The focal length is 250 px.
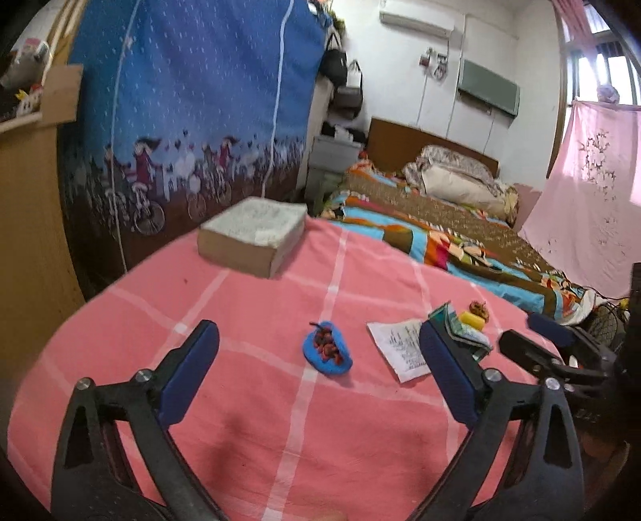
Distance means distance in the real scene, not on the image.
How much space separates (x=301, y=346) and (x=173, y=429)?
10.5 cm

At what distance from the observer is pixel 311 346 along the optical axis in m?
0.161

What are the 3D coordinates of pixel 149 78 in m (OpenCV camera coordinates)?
(-0.388, -0.412, 0.360)

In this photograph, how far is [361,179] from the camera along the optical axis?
1541 millimetres

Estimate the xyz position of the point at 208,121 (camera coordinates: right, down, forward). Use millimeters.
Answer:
(-324, -406, 616)

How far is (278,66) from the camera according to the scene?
0.846 meters

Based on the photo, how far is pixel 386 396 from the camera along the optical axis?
139mm

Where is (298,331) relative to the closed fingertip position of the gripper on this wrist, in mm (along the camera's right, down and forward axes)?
(-13, 22, 49)

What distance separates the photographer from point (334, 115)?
7.018 ft

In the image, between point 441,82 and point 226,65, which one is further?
point 441,82

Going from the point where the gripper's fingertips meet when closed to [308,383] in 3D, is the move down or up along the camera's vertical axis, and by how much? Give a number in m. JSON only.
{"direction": "down", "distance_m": 0.046}

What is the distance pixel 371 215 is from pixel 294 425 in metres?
0.741

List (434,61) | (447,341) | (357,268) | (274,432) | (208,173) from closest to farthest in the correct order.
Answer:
(447,341)
(274,432)
(357,268)
(208,173)
(434,61)

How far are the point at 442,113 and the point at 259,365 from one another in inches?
103.81

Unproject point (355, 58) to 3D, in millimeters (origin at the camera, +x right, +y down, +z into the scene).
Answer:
(397, -1980, 1872)

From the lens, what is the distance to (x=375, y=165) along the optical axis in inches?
85.41

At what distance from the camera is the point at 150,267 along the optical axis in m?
0.206

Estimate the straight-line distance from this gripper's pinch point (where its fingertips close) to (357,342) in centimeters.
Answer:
6.6

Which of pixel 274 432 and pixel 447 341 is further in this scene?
pixel 274 432

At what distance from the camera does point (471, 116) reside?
1818 mm

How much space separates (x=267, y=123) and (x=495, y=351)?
1074 mm

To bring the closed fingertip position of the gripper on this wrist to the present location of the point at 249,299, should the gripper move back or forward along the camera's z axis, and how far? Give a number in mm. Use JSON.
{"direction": "forward", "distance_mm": 69}

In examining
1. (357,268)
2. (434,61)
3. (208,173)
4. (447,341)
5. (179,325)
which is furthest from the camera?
(434,61)

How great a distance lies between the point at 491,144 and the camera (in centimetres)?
186.6

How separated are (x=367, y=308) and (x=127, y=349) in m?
0.202

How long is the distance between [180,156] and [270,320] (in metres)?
0.606

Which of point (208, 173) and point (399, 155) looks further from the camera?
point (399, 155)
